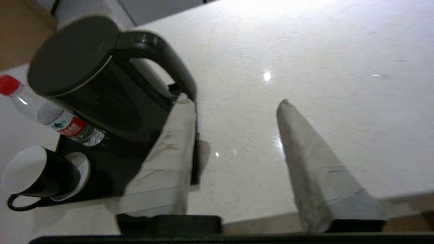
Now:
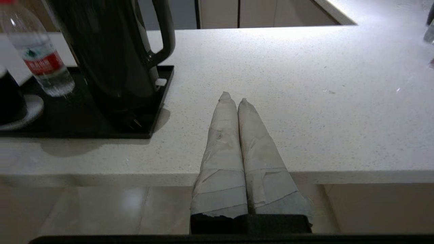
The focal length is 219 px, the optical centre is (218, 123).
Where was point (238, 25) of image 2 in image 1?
out of view
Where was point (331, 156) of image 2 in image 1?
[393, 172]
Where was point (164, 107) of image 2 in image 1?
[201, 138]
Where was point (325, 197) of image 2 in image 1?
hidden
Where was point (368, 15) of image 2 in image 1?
out of view
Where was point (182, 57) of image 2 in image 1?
[197, 58]
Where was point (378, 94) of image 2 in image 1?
out of view
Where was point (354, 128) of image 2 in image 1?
[418, 127]
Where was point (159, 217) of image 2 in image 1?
hidden
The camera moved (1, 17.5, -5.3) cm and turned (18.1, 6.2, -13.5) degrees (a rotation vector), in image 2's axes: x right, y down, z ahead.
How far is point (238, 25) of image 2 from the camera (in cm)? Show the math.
Same point in image 1: out of view, so can't triangulate
Depth by eye: about 181.1 cm
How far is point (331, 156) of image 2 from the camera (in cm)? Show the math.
Same point in image 1: (393, 172)
Lens distortion: small
Without the rotation = (393, 172) rotated by (-18.1, -6.2, 13.5) degrees = (356, 288)
Shift in y = 288 - 156 = 132 px
Pixels from centre = 288 - 123 = 165 px
Depth = (focal length * move down - pixels from centre * move ahead) / shift = (219 * 17.5 - 165 * (-5.3)) / 132 = (3832.5 - (-874.5)) / 132 = 4707 / 132 = 35.7 cm
